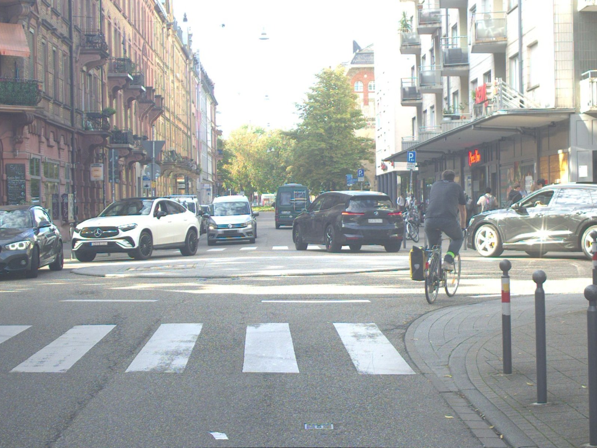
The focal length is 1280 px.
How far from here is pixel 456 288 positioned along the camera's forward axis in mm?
17521

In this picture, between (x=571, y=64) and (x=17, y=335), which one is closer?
(x=17, y=335)

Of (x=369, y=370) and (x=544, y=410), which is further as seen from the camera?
(x=369, y=370)

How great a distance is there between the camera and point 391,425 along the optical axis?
8.71 m

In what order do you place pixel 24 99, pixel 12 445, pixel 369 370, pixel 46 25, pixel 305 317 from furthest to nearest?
pixel 46 25 → pixel 24 99 → pixel 305 317 → pixel 369 370 → pixel 12 445

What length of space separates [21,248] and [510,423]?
55.6 feet

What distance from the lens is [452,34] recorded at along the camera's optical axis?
59.9m

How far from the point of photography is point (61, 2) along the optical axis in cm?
4720

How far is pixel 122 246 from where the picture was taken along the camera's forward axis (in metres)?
32.5

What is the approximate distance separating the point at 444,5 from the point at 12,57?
82.2 ft

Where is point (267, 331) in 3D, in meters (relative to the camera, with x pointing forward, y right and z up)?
(14.15, -0.34, -1.18)

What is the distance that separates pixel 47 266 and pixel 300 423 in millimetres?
16594

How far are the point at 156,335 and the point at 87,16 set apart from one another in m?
41.6

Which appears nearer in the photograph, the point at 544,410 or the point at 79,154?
the point at 544,410

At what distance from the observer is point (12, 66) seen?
4131cm

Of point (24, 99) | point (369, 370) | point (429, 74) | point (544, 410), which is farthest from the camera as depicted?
point (429, 74)

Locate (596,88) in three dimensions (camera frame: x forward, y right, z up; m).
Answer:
(34.35, 7.99, 3.60)

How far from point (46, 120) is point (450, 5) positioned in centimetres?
2373

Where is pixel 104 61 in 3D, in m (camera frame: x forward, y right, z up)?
(56.17, -8.55, 7.08)

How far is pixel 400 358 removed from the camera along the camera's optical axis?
12.2 meters

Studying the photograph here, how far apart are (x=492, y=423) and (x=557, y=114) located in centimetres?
2711

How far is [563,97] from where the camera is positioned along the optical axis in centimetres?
3533

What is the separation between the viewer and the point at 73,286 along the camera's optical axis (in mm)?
21501
